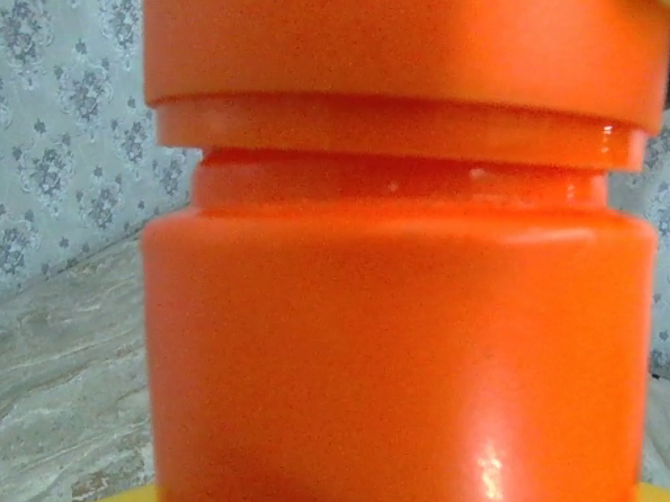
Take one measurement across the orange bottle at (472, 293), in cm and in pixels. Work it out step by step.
Actual size: about 5.1 cm
Edges: (146, 293), (650, 293)
Size in the image = 650 - 146 = 504 px
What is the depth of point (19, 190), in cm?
48.9
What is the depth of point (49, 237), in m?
0.539
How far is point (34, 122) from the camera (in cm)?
47.9
